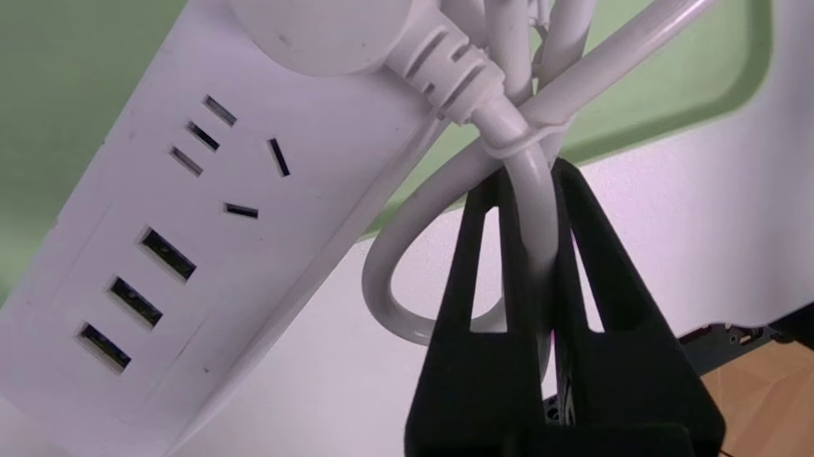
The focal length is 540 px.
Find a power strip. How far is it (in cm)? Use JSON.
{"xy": [203, 192], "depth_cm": 12.2}
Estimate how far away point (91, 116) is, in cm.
20.0
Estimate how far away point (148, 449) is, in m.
0.14
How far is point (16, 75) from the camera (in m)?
0.19
